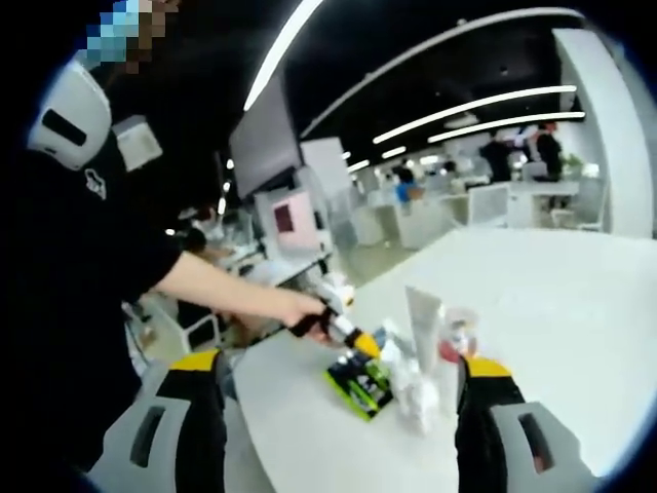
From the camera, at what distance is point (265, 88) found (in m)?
0.551

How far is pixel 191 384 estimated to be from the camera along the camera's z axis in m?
0.065

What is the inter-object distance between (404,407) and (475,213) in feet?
5.482

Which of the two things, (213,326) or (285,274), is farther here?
(213,326)

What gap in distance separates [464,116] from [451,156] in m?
1.082

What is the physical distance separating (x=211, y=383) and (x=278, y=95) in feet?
2.325

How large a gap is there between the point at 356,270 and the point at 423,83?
344.1 centimetres

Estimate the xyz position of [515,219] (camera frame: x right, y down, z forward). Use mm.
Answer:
(1722, -384, 1630)

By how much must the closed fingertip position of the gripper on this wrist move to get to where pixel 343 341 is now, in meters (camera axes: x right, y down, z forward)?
(-0.008, 0.088, 0.230)

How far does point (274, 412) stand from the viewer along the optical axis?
0.313 metres

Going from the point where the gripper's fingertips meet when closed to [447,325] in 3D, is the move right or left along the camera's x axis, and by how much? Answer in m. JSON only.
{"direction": "right", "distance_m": 0.102}

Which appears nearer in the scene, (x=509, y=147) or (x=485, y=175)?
(x=509, y=147)

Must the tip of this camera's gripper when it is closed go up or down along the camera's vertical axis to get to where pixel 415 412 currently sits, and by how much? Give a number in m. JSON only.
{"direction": "down", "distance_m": 0.129}

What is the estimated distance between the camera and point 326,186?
425.6cm

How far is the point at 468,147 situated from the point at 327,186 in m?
3.378

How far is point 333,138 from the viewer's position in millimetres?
4511

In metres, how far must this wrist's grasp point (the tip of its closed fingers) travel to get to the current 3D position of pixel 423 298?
0.128

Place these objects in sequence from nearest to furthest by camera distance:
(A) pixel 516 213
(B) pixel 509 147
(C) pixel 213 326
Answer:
(C) pixel 213 326, (A) pixel 516 213, (B) pixel 509 147

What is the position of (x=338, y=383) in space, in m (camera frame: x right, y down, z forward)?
(-0.006, 0.203, 0.313)

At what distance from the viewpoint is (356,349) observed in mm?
348

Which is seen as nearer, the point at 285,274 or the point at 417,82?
the point at 285,274

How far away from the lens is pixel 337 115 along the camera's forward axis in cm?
363.6

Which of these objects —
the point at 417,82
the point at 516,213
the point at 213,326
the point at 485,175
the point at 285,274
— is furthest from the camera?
the point at 485,175

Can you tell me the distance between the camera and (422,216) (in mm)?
2624

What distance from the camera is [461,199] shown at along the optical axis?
214.1 cm

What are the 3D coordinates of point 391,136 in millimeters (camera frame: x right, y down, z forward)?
(1248, -3050, 4752)

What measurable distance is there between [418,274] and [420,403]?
1.797 feet
